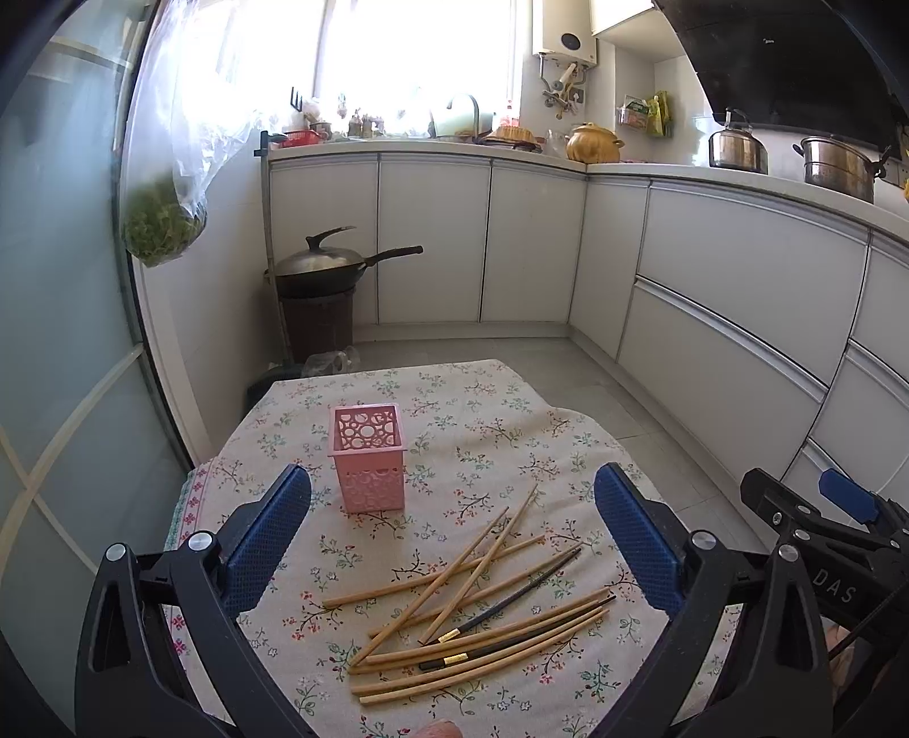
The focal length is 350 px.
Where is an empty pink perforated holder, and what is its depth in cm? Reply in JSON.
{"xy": [370, 457], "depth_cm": 32.6}
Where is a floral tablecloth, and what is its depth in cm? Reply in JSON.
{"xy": [489, 432], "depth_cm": 50.3}
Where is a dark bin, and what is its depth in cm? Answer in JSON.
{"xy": [330, 302], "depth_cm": 99.5}
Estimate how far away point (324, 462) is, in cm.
43.4
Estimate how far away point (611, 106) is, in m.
1.27
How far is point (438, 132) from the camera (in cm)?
137.1
